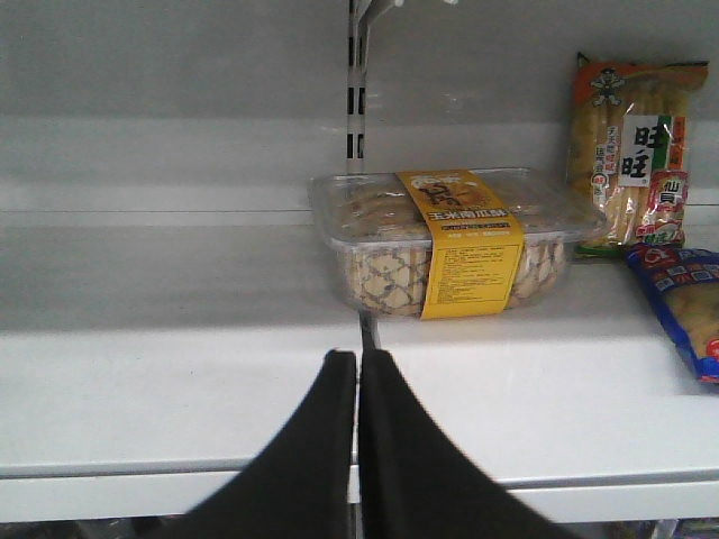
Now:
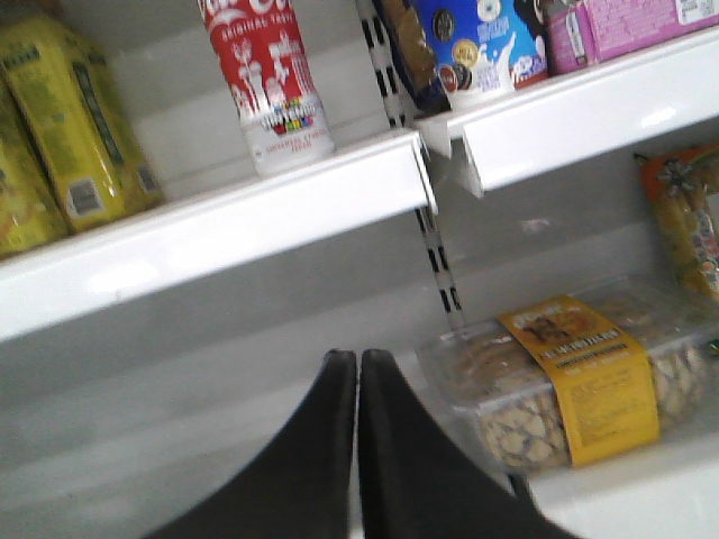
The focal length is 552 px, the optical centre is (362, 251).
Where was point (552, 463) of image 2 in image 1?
[404, 311]
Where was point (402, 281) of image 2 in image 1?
[314, 111]
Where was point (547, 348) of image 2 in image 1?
[437, 210]
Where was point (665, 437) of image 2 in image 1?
[507, 313]
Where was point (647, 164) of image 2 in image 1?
[587, 67]
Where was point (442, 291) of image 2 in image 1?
[349, 135]
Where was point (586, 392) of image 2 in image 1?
[459, 257]
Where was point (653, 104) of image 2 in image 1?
out of view
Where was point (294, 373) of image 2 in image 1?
[173, 173]
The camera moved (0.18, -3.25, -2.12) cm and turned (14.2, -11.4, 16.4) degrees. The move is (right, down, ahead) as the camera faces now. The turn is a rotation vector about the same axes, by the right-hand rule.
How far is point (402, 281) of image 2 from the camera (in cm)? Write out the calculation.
Match in image 1: (314, 111)
Lens distortion: small
Corrected for the turn = (314, 111) rotated by (-14.2, 11.4, -16.4) degrees = (406, 253)
Disparity in y = 253 - 281 = -28 px
Pixels from centre = 253 - 251 = 2 px
Depth = (focal length * move down - pixels from centre * move ahead) / disparity = (552 * (-3.25) - 2 * (-2.12)) / (-28) = (-1794 - (-4.24)) / (-28) = -1789.76 / (-28) = 63.9 cm
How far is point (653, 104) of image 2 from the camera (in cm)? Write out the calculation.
Match in image 1: out of view, so can't triangulate
Depth: about 21.7 cm
